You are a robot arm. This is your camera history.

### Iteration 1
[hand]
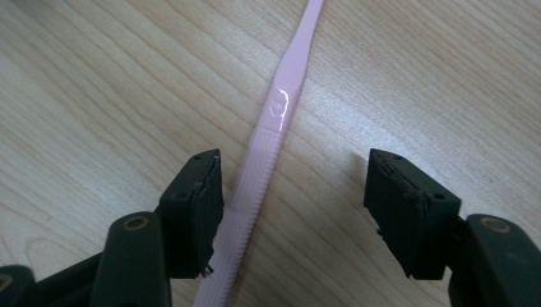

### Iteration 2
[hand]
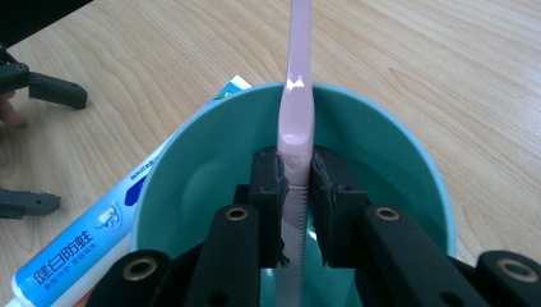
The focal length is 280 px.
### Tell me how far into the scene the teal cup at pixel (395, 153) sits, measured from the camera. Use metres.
0.092m

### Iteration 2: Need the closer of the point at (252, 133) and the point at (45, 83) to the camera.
the point at (252, 133)

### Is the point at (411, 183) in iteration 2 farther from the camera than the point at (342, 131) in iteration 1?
nope

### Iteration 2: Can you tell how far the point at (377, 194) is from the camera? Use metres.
0.112m

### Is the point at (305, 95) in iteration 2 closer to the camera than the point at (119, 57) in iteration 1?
yep

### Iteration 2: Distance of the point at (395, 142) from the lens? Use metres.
0.090m

